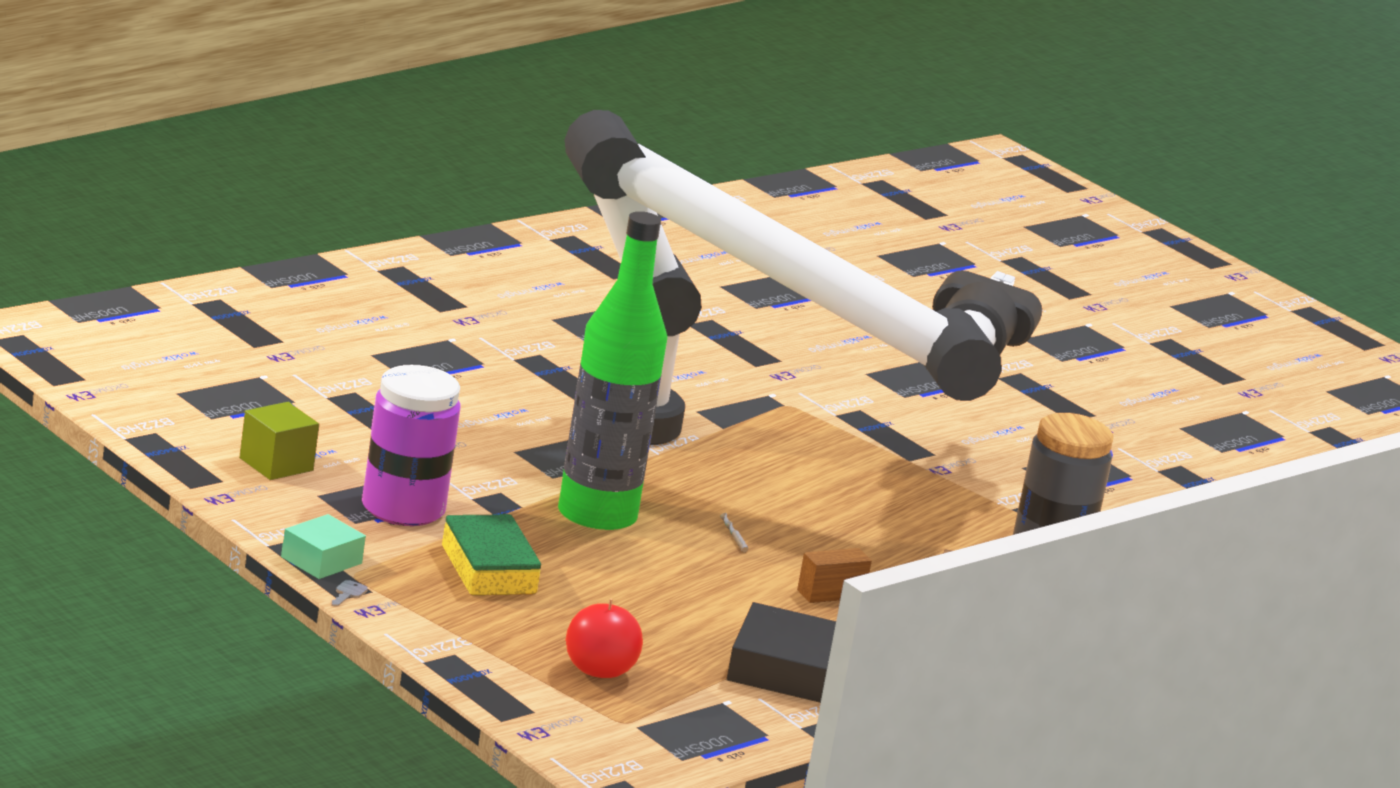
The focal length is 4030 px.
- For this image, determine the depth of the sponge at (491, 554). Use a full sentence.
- In this image, the depth of the sponge at (491, 554) is roughly 11.8 feet.
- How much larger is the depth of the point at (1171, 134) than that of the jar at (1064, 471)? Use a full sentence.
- Depth-wise, the point at (1171, 134) exceeds the jar at (1064, 471) by 11.0 feet.
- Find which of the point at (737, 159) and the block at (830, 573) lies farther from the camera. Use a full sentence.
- Checking the point at (737, 159) against the block at (830, 573), the farther from the camera turns out to be the point at (737, 159).
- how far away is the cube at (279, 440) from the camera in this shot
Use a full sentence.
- The cube at (279, 440) sits 12.2 feet from the camera.
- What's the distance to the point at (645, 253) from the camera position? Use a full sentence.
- The point at (645, 253) sits 12.0 feet from the camera.
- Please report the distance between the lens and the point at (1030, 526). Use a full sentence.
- Seen from the camera, the point at (1030, 526) lies at a depth of 12.4 feet.
